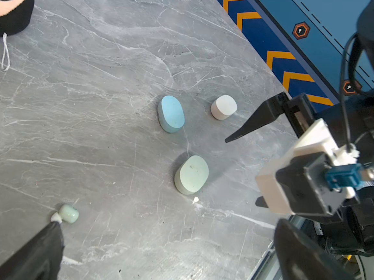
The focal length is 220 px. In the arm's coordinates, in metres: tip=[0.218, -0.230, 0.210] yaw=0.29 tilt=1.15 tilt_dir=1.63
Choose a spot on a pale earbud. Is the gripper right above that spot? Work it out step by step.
Pale earbud: pixel (67, 213)
Going straight down, the gripper lands at: (85, 260)
Error right in the image: about -0.030 m
Error up in the image: about 0.040 m
Image right, in the arm's axes = (cos(yaw), sin(yaw)) = (cos(0.29), sin(0.29)) = (0.958, 0.286)
Image up, in the arm's axes = (-sin(yaw), cos(yaw)) = (-0.286, 0.958)
Move = error right * image right + error up * image up = -0.030 * (0.958, 0.286) + 0.040 * (-0.286, 0.958) = (-0.040, 0.030) m
New position = tip + move = (0.218, -0.230) + (-0.040, 0.030) = (0.178, -0.200) m
Distance to move = sqrt((-0.040)^2 + 0.030^2) = 0.050 m
Lined up (within 0.02 m)? 0.050 >= 0.02, so no
